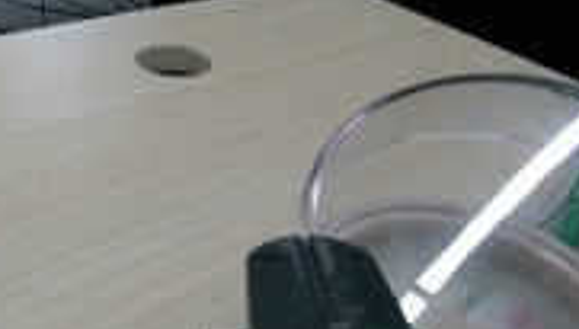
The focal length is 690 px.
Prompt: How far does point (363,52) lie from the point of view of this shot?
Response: Somewhere near 52.4 cm.

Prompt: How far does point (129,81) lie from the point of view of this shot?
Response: Somewhere near 41.8 cm.

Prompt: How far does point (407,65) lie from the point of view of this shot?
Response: Somewhere near 51.9 cm.

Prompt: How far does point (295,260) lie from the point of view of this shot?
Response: Somewhere near 12.0 cm.

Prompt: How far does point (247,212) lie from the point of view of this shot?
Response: Somewhere near 32.2 cm.

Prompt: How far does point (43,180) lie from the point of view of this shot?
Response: Somewhere near 31.6 cm.

